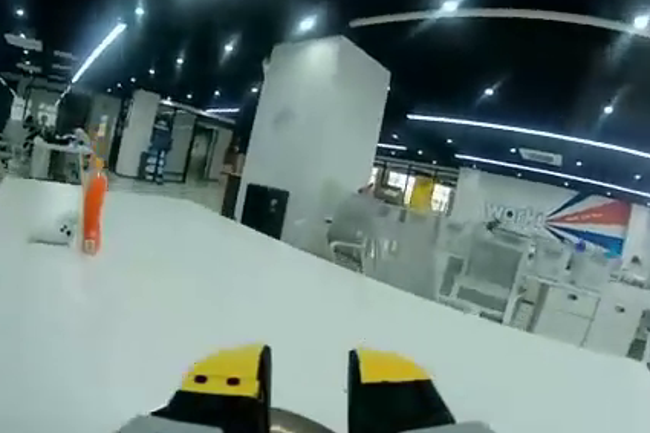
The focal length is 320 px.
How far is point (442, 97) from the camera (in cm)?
430.5
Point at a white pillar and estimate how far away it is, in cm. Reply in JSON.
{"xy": [325, 91], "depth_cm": 308.5}
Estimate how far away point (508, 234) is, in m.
1.85
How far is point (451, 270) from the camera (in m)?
2.04
